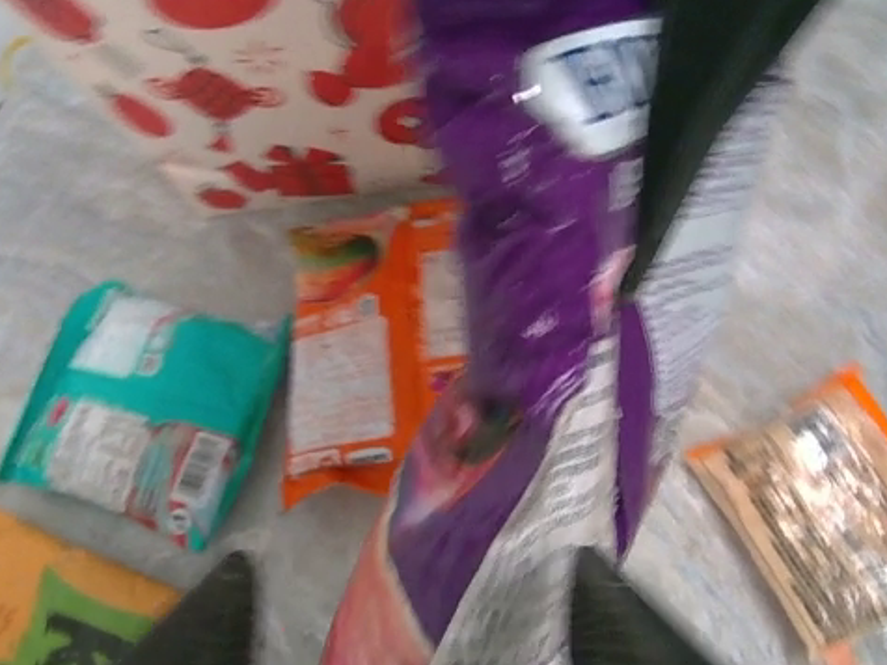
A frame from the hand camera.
Would shifting the gripper slightly rightward, as seen by the camera, bring it nearer to the yellow-orange packet near column 871, row 557? Format: JSON Answer: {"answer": "yes"}
With x counting up from the image's left edge, would assigning the yellow-orange packet near column 871, row 557's x to the teal packet near column 150, row 399 by mistake give an x that is too large or too small? Format: JSON Answer: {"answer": "too large"}
Would a leftward sideways sweep of the gripper, in the camera's view, be the direction that could clip the teal packet near column 150, row 399? Format: JSON Answer: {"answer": "yes"}
